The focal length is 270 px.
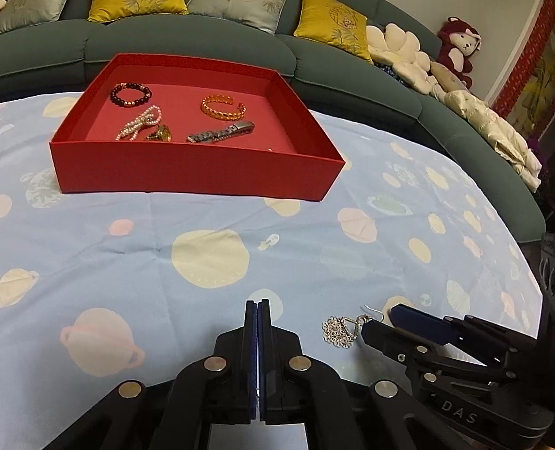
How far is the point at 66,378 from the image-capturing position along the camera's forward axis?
3.80 inches

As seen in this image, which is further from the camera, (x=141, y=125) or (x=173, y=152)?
(x=141, y=125)

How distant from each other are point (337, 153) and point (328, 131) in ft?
0.546

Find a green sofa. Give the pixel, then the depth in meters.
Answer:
[188,47], 0.679 meters

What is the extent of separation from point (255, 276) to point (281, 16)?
135.8 centimetres

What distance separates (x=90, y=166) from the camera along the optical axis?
0.163 metres

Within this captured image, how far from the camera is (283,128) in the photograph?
0.344 metres

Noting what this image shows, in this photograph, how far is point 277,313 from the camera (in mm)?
172

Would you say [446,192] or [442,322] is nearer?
[442,322]

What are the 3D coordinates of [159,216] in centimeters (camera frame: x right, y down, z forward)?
(-8.7, -0.7, 19.0)

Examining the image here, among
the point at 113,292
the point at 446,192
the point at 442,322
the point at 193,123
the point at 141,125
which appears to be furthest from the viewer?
the point at 446,192

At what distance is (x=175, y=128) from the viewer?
274 mm

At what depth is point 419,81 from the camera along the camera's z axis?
1.233 m

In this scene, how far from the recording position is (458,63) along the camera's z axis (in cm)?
151.5

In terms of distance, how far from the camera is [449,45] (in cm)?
147.6

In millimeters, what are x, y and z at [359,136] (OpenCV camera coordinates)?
(135, -146, 422)

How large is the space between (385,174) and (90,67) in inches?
33.74

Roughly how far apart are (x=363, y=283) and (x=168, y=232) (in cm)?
15.8
